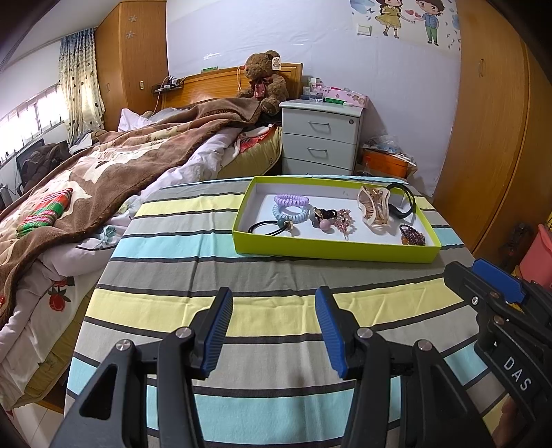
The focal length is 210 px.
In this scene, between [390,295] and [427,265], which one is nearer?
[390,295]

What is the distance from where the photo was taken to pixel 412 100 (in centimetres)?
91.5

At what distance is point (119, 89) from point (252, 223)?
218.7cm

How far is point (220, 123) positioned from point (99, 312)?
841 mm

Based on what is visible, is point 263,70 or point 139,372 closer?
point 139,372

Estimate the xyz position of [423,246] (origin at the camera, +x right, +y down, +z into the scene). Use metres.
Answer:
(0.190, 0.012, 0.221)

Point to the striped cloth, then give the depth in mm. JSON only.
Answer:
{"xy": [275, 277], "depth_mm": 235}

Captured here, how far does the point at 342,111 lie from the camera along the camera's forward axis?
0.82 meters

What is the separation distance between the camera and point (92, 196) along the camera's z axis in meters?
0.50

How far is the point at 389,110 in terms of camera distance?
1.03m

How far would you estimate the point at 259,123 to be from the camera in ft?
3.47

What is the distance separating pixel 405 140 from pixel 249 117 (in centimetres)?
100.6

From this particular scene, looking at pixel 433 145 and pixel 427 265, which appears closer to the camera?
pixel 427 265

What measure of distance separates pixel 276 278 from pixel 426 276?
7.86 inches

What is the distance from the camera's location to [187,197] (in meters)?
0.37

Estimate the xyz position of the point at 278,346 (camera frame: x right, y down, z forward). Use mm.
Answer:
(5, 99, 176)

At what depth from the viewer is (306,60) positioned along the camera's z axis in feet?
3.46

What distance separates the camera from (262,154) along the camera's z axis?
0.97 m
